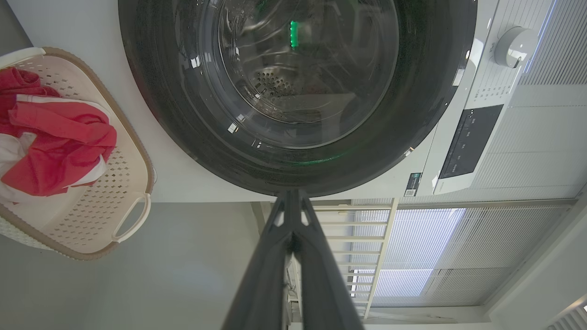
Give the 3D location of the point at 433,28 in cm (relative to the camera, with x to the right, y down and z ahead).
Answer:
(17.2, -16.7, 26.6)

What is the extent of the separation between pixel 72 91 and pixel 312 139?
0.398 metres

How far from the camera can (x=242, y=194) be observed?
497 millimetres

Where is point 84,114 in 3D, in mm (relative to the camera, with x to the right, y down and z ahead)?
(-318, -77, 328)

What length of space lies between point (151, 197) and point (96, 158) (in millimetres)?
190

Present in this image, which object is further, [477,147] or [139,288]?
[139,288]

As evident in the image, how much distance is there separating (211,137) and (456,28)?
0.374 metres

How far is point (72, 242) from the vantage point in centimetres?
35.1

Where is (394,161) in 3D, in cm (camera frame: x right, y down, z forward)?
(16.7, -0.5, 37.4)

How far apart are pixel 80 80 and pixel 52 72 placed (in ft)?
0.111

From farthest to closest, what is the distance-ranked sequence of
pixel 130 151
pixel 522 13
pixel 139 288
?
pixel 139 288
pixel 130 151
pixel 522 13

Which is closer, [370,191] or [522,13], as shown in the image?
[522,13]

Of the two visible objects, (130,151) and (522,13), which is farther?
(130,151)

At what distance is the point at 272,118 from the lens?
0.423 meters

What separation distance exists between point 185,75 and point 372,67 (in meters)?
0.287

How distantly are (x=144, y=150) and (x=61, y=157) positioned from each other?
0.131m

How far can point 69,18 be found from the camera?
12.15 inches

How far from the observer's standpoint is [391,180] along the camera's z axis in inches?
18.46

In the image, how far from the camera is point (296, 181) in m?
0.423

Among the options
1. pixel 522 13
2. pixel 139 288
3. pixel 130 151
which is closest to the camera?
pixel 522 13

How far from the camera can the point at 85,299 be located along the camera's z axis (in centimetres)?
45.0

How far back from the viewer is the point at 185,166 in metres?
0.459

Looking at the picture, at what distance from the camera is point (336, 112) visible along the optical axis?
408 millimetres
